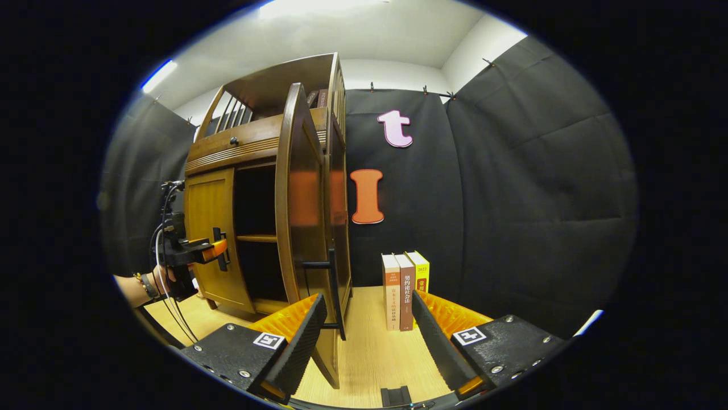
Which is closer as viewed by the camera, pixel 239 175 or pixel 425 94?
pixel 239 175

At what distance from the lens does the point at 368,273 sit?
71.1 centimetres

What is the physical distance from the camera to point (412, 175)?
0.726m

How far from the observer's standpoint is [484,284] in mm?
548

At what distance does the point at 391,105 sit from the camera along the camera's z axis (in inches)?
29.46

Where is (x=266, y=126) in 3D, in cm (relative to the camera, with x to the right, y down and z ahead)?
(-21.5, -20.3, 31.5)

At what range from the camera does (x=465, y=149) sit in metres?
0.680

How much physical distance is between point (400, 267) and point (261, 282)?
0.406 m

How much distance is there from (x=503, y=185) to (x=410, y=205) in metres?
0.384

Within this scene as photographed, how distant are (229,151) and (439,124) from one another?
0.843 metres

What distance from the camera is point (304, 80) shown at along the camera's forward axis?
0.470m

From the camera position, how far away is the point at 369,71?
2.811 feet

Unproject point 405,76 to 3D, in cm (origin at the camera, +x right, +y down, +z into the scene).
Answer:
(26.2, -97.8, 85.4)

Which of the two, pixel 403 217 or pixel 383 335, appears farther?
pixel 403 217

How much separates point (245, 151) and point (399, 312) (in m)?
0.533

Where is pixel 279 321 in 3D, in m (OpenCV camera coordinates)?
(-0.055, 0.082, 0.086)

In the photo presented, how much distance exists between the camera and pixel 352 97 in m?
0.752

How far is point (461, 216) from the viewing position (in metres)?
0.706

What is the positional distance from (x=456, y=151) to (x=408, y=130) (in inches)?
10.03

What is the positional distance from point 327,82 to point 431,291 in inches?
41.30
